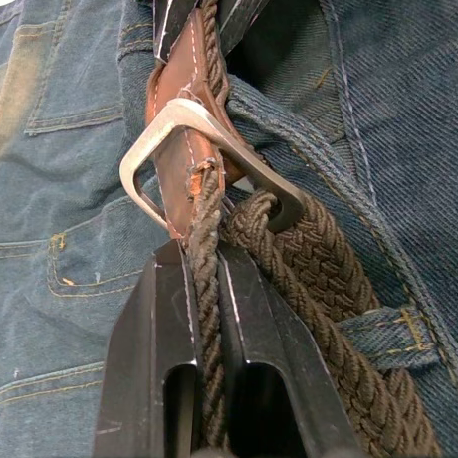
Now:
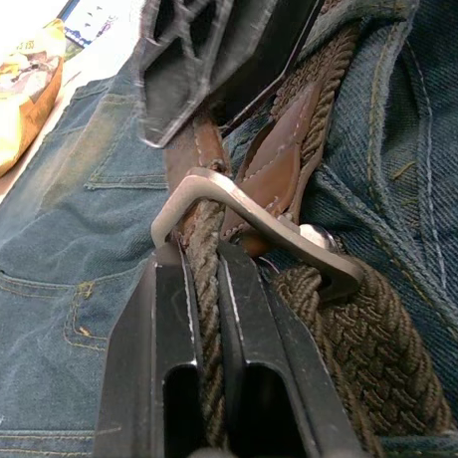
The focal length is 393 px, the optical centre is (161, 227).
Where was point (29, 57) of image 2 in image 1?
out of view
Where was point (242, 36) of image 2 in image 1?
out of view
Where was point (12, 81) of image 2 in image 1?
out of view
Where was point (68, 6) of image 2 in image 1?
out of view
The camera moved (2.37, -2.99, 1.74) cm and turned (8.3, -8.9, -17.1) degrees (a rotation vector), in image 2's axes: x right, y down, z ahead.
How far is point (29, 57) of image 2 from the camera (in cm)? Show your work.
Match in image 1: out of view, so can't triangulate
Estimated depth: about 55.1 cm
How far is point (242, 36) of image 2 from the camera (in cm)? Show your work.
Match in image 1: out of view, so can't triangulate
Estimated depth: about 8.4 cm
